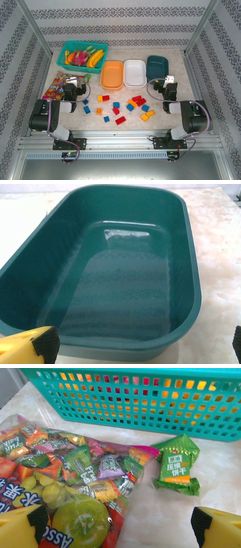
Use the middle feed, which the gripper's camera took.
- Given the gripper's current pointing direction, how far ahead of the fingertips is the teal tray located at x=113, y=274, in mm?
- 141 millimetres
- Left or right of the claw is the teal tray located at x=113, y=274?
- left
